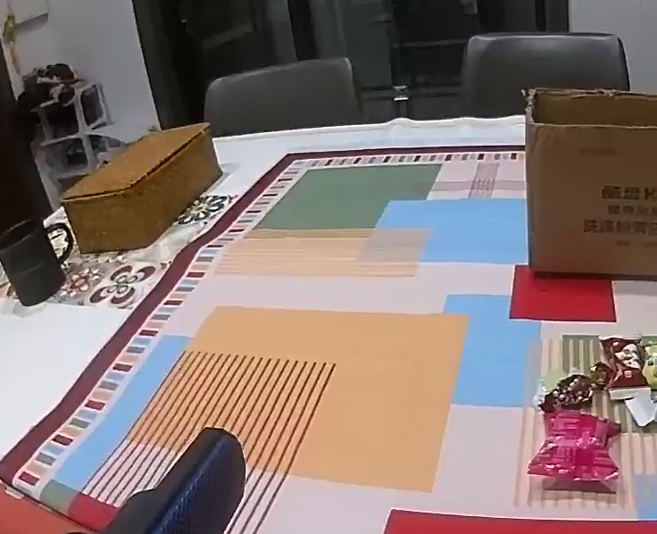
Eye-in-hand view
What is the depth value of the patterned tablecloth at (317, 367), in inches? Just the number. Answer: 18.3
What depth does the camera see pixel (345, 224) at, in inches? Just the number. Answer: 26.6
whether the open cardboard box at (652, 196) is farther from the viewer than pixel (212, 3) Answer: no
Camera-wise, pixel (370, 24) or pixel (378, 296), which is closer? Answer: pixel (378, 296)
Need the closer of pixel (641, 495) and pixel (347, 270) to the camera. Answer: pixel (641, 495)
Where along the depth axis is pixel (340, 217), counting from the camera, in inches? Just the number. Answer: 27.5
